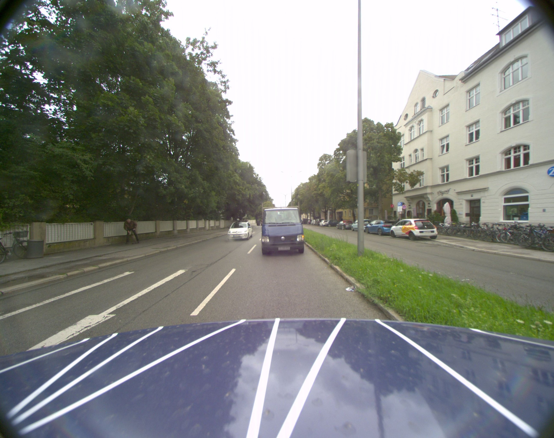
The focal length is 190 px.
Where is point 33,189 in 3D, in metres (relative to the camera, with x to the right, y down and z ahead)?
(-10.23, -1.33, 8.14)

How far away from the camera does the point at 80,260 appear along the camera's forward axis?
8323 mm

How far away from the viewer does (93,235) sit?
11.0 metres

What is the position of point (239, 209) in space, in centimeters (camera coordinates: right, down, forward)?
(-1008, -312, 5030)

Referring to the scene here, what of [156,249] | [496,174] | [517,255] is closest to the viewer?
[517,255]

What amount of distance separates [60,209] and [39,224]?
1048 millimetres

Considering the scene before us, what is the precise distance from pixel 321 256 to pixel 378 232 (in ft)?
45.6

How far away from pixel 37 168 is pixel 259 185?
3661cm

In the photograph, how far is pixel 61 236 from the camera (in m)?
9.46

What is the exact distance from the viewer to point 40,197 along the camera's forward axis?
8.30 meters

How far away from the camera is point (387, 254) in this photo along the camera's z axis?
9026mm

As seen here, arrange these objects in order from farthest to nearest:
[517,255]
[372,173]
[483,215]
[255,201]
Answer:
[255,201] > [372,173] > [483,215] > [517,255]

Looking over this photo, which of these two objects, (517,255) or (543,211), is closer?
(517,255)

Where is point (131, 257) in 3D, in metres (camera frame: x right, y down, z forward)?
(-7.06, 1.76, 9.36)

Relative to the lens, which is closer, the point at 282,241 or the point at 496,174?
the point at 282,241

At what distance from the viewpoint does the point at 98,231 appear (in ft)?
36.7

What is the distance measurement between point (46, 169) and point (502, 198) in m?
30.7

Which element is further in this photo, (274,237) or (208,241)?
(208,241)

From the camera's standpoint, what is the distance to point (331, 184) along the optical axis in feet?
107

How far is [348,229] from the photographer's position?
1197 inches

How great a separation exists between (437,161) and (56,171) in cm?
3322

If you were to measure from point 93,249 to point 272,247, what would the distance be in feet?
34.7

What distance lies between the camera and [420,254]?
30.2ft
